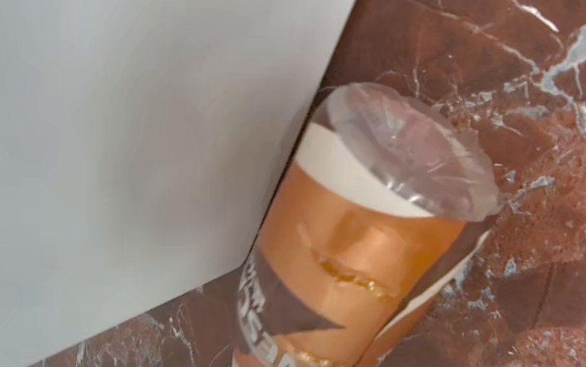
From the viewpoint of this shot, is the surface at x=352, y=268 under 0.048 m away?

No

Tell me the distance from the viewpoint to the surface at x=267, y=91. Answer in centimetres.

Approximately 15.5 cm

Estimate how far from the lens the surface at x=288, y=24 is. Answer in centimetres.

Approximately 14.3 cm

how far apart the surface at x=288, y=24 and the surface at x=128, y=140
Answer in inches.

Approximately 2.3 in

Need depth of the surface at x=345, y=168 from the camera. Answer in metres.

Approximately 0.104 m

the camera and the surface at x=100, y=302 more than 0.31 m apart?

No

